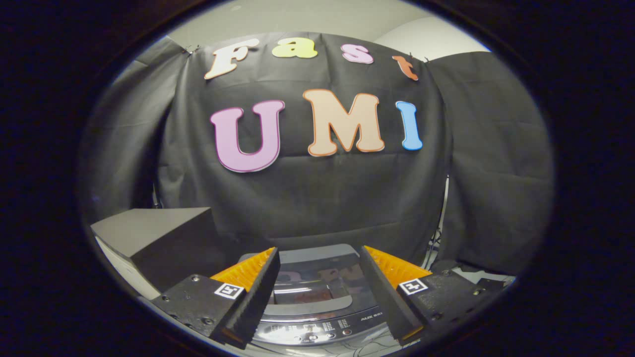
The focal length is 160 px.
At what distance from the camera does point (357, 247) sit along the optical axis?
0.692m

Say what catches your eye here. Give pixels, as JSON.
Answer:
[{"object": "washing machine", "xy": [317, 329]}, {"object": "dark glass lid", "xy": [312, 290]}, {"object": "dark box", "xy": [158, 238]}]

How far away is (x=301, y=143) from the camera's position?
22.67 inches

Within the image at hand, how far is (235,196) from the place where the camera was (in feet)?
1.839

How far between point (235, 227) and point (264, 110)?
1.773 ft

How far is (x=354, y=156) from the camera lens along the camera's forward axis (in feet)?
2.056

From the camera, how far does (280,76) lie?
0.515 metres

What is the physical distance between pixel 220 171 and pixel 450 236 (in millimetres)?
1524

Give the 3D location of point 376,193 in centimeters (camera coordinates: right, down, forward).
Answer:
(24.2, 3.9, 67.5)

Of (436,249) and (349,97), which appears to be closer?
(349,97)

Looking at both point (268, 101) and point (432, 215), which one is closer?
point (268, 101)

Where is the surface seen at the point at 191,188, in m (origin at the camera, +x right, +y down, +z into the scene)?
(-0.533, 0.014, 0.520)

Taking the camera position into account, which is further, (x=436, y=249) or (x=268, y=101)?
(x=436, y=249)

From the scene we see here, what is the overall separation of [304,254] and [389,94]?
863mm

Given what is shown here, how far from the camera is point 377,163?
65.4 centimetres

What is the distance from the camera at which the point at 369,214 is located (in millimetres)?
682

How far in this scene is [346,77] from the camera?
570 millimetres

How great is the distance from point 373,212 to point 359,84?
2.229ft
